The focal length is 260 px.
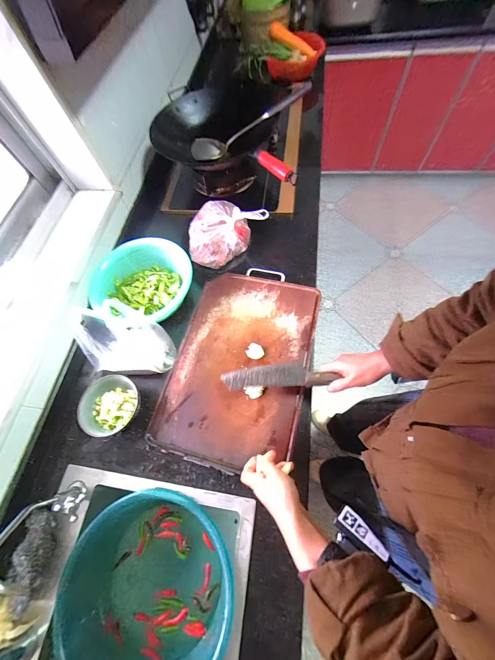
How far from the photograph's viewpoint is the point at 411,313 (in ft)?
4.755

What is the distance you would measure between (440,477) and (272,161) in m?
0.687

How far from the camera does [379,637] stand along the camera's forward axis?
24.0cm

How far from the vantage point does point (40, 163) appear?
67.1cm

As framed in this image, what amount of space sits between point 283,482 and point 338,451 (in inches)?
36.46

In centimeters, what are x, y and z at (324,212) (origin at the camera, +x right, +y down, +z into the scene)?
(53.0, -80.4, 177.8)

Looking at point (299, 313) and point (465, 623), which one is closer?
point (465, 623)

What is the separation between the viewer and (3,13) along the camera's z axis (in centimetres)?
43.1

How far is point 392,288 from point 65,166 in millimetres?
1551

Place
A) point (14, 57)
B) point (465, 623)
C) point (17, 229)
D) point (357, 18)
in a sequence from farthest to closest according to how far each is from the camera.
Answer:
1. point (357, 18)
2. point (17, 229)
3. point (14, 57)
4. point (465, 623)

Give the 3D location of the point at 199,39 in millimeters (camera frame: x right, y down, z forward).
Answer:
(-227, -1385, 1238)

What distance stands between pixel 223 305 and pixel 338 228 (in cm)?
145.6

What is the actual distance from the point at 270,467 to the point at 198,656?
370mm

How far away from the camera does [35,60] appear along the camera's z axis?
0.493 metres

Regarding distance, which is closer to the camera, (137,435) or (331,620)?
(331,620)

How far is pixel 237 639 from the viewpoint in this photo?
16.99 inches

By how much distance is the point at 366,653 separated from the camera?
0.237 meters

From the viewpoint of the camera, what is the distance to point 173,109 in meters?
0.815

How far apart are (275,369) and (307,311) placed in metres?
0.179

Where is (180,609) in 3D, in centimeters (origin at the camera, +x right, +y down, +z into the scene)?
(-12.8, 53.6, 49.8)

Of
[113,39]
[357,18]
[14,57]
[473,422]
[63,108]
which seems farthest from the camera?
[357,18]

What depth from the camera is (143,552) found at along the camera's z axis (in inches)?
21.27
